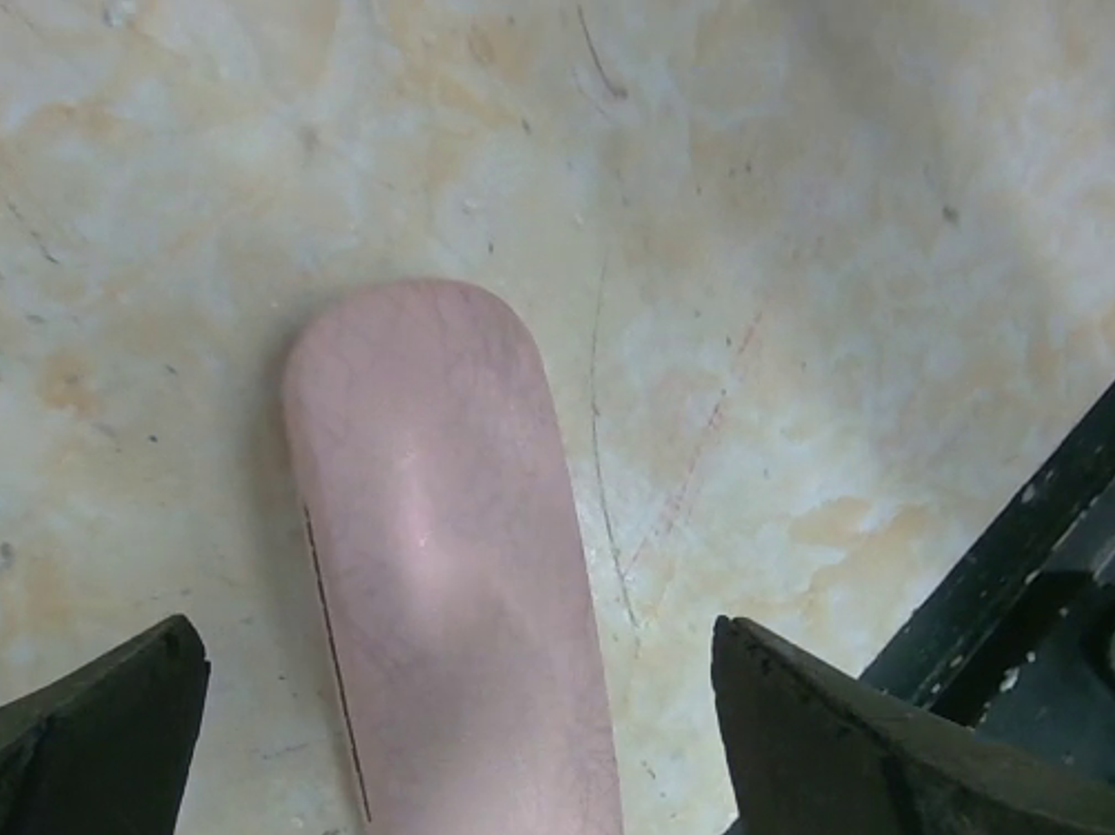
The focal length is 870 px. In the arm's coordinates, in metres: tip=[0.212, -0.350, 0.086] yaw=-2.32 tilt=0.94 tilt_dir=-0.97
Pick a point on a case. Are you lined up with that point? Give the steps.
Case: at (443, 620)
Going straight down, the gripper lands at: (411, 626)
Gap right in the image ~ 0.007 m
Gap up in the image ~ 0.001 m
Image right, in the arm's axes = (cos(yaw), sin(yaw)) = (cos(-2.32), sin(-2.32)) = (-0.681, -0.732)
Image up, in the arm's axes = (-sin(yaw), cos(yaw)) = (0.732, -0.681)
Move = gap right * image right + gap up * image up = 0.007 * (-0.681, -0.732) + 0.001 * (0.732, -0.681) = (-0.004, -0.006) m
Target = tip + move = (0.212, -0.350) + (-0.004, -0.006) = (0.208, -0.356) m
Distance to move = sqrt((-0.004)**2 + (-0.006)**2) = 0.007 m
Lined up (within 0.02 m)? 0.007 < 0.02, so yes
